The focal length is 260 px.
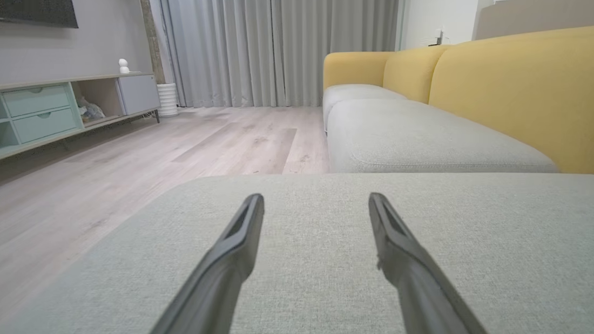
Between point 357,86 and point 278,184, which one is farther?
point 357,86

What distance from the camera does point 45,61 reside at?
1968 mm

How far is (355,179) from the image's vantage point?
1.447ft

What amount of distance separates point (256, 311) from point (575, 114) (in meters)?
0.88

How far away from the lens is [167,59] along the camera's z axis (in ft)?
11.90

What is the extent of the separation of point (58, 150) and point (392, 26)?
3710mm

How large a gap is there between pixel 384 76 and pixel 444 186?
8.325ft

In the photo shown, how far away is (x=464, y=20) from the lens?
1726 mm

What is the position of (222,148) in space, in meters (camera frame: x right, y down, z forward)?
(-0.525, -0.133, 1.928)

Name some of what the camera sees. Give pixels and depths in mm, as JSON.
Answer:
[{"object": "low TV cabinet", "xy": [51, 111], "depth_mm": 1701}]

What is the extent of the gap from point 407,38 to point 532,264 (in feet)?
10.79

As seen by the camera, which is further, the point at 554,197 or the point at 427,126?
the point at 427,126

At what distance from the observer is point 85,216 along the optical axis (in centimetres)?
110.9

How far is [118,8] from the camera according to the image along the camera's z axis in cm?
271.5

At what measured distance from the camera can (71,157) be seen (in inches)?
73.03

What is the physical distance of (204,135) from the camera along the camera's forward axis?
7.453 feet

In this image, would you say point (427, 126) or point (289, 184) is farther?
point (427, 126)

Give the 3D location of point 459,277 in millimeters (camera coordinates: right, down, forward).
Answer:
(145, 98, 218)
